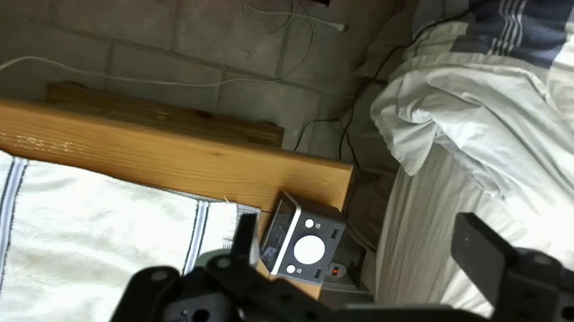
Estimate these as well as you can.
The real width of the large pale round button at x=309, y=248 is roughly 0.039 metres.
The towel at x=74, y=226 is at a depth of 0.468 metres.
